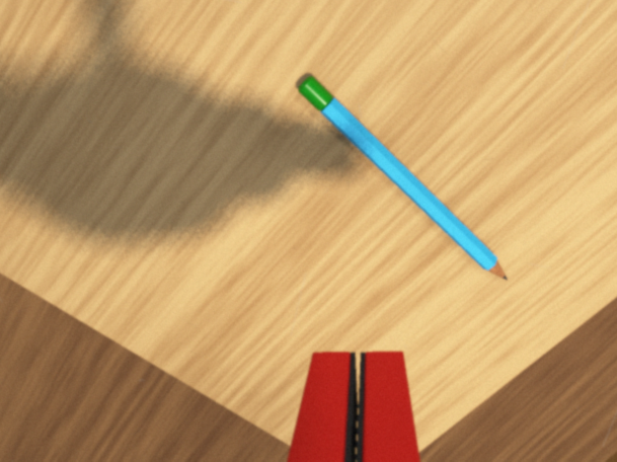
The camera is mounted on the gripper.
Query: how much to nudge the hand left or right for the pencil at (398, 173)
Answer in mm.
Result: Laterally, the pencil at (398, 173) lies away from the gripper tips by 12 mm to the right.
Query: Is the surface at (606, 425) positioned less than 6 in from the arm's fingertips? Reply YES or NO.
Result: NO.
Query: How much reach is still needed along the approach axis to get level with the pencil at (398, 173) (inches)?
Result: The forward distance from the fingertips along the approach axis to the pencil at (398, 173) is 4.8 in.
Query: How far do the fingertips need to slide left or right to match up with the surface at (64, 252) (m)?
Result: Taken left-right from the claw, the surface at (64, 252) is located 0.135 m to the left.
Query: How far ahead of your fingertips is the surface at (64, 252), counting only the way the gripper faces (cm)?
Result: To be level with the surface at (64, 252), the gripper must still advance 12.5 cm.
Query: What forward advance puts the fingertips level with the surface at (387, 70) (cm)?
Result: The fingertips would draw even with the surface at (387, 70) after a forward move of 13.2 cm.
